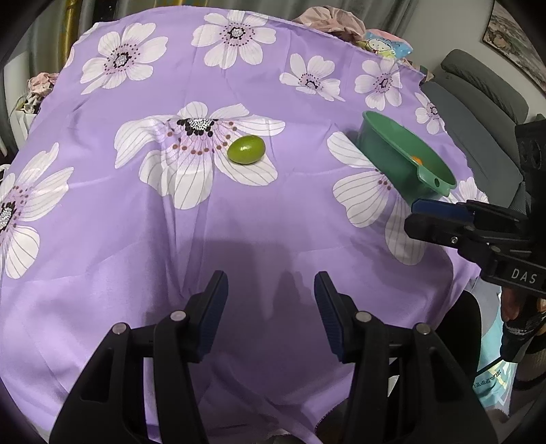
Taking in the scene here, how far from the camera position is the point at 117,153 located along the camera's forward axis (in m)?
0.184

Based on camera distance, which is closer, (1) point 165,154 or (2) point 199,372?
(2) point 199,372

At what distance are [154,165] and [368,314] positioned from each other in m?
0.200

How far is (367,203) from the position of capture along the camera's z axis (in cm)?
24.3

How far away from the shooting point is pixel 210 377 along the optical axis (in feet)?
0.317

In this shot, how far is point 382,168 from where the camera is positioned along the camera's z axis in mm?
257

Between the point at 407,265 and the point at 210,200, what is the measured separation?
216 mm

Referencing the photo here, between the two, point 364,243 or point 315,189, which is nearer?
point 364,243

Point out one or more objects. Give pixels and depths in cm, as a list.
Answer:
- purple flowered cloth (273,219): 20.0 cm

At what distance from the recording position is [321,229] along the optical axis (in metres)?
0.208

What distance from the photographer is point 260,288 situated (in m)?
0.152

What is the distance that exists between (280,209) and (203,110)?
23.1 cm

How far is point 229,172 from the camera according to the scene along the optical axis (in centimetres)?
22.6

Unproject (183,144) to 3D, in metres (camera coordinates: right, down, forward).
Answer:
(-0.106, -0.091, 0.215)

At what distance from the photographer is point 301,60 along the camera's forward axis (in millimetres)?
522

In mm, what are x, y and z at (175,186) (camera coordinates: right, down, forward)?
(-99, -37, 193)

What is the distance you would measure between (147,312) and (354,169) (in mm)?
277

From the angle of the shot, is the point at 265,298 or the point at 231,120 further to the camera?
the point at 231,120
